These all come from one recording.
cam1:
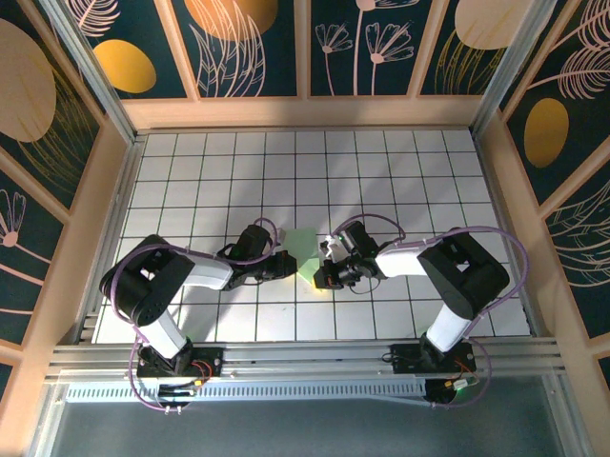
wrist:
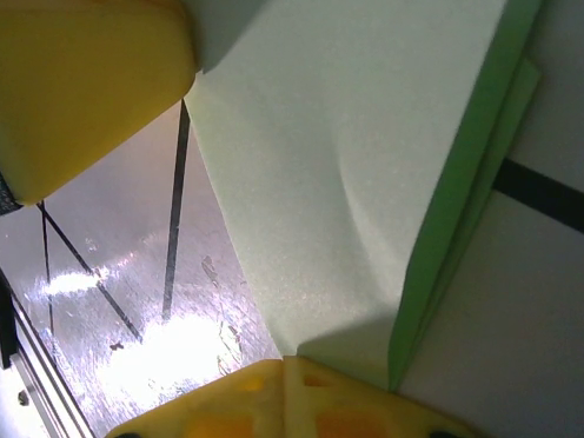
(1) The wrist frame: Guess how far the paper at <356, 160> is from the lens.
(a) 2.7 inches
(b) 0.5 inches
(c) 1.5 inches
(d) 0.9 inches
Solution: (a)
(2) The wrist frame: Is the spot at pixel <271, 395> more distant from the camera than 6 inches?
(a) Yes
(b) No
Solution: (b)
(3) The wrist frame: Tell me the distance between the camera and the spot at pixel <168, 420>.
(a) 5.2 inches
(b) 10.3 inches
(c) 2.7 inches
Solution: (c)
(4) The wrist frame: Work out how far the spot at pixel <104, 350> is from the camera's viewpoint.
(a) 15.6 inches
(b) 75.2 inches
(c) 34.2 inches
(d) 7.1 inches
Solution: (d)
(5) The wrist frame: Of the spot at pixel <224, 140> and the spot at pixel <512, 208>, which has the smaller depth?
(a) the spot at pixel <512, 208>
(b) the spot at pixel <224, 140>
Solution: (a)
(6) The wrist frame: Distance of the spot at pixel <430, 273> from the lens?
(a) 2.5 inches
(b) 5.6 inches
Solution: (a)
